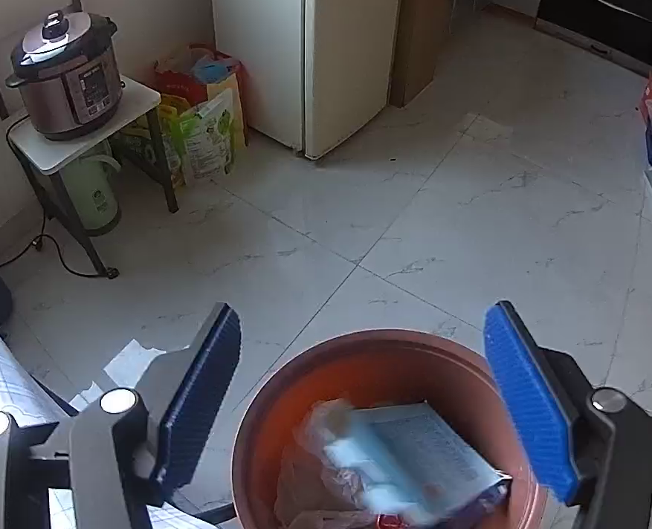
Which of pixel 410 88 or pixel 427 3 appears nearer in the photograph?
pixel 427 3

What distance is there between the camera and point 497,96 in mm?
1913

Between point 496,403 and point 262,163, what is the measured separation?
1.353 metres

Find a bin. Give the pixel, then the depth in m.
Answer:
(389,353), 0.414 m

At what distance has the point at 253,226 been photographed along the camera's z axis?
4.642ft

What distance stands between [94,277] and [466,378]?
120.6cm

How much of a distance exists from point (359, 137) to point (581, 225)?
89.1cm

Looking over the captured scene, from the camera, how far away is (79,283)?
49.49 inches

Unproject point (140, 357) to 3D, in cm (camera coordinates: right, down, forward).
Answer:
(-49.3, 25.9, 113.5)

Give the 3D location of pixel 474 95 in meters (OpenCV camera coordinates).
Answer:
(0.676, -0.762, 1.907)

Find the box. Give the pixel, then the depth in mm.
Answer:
(423,464), 378 mm

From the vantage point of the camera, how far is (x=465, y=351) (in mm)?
398

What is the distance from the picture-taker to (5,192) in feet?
4.017

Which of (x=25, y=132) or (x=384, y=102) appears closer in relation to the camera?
(x=25, y=132)

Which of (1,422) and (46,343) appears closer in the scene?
(1,422)

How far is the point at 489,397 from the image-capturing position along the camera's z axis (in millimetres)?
392

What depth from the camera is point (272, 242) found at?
138.0 cm

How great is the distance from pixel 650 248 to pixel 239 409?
1461mm

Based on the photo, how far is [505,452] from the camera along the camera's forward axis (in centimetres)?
38.5

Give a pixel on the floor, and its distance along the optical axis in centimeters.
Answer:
(482,212), 146.7 centimeters
